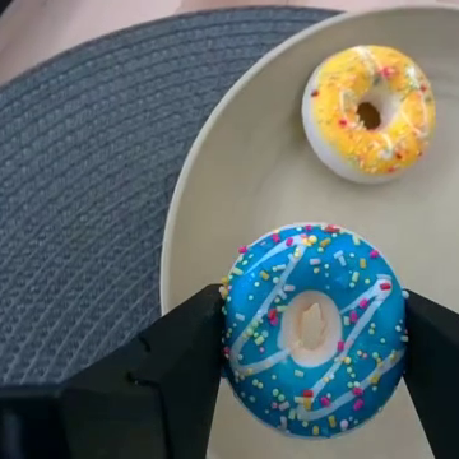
Panning which way, right or left, would be a mistake if you want the yellow donut @ (x=367, y=106) centred in the shot? Format: JSON
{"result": "left"}

If the yellow donut @ (x=367, y=106) is the target, which direction of camera turn would correct the aim, right or left? Format: JSON
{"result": "right"}

